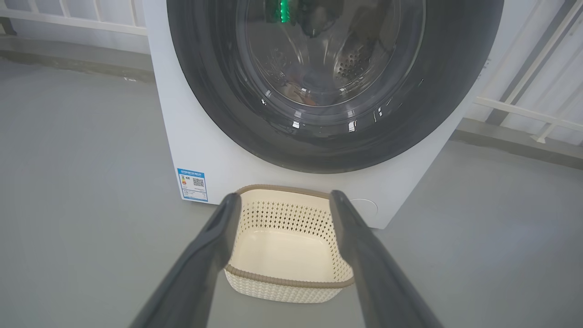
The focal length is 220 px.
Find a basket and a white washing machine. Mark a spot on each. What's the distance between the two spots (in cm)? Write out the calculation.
Basket: at (286, 267), depth ≈ 48.2 cm
White washing machine: at (316, 91), depth ≈ 40.1 cm
Gap across the image ≈ 36.1 cm
Depth gap = 48.2 - 40.1 = 8.1 cm
Distance = √(gap across the image² + depth gap²) = √(36.1² + 8.1²) = 37.0 cm
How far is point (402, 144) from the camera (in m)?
0.395
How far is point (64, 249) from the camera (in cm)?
42.3
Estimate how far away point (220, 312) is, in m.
0.391
